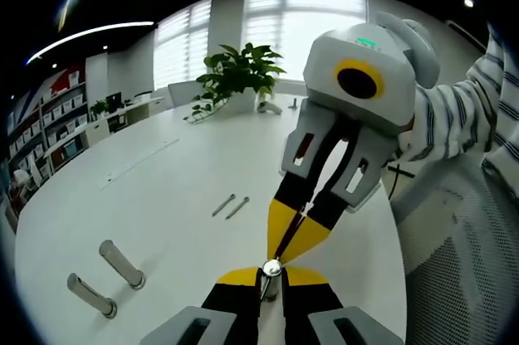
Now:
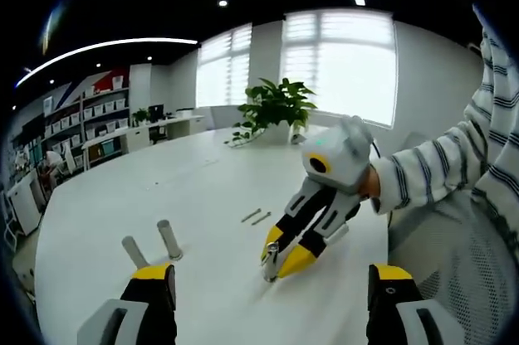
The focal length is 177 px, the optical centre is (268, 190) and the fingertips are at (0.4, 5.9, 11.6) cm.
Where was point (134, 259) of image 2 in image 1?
[88, 300]
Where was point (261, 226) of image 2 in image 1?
[239, 218]
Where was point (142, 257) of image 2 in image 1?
[97, 295]
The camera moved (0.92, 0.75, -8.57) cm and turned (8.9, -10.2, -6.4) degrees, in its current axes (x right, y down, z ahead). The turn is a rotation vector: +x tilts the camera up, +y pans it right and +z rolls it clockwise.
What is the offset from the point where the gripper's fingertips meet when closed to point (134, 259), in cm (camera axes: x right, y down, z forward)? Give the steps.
Match in image 1: (88, 300)
Lens distortion: too large to triangulate
Depth by eye ≈ 17.2 cm
Right of the camera ≈ -18.0 cm
Down from the camera ≈ 9.2 cm
Offset = (right, down, depth) − fingertips = (-18.0, 9.2, 17.2) − (0.4, 5.9, 11.6) = (-18.4, 3.3, 5.6) cm
Between the fingers? no
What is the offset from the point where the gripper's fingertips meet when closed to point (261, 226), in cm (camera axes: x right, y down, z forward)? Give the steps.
Match in image 1: (239, 218)
Lens distortion: small
Corrected for the turn = (239, 218) rotated by (-8.9, 10.2, 6.4) degrees = (266, 245)
Disparity in y = 245 − 226 = 19 px
Pixels from centre = 245 − 190 = 55 px
Depth = (focal length × move down − pixels from centre × move ahead) / disparity = (177 × 0.75 − 55 × (-8.57)) / 19 = (132.75 − (-471.35)) / 19 = 604.1 / 19 = 31.8 cm
Right of the camera ≈ -1.2 cm
Down from the camera ≈ 6.7 cm
Offset = (right, down, depth) − fingertips = (-1.2, 6.7, 31.8) − (0.4, 5.9, 11.6) = (-1.6, 0.8, 20.2) cm
Between the fingers? no
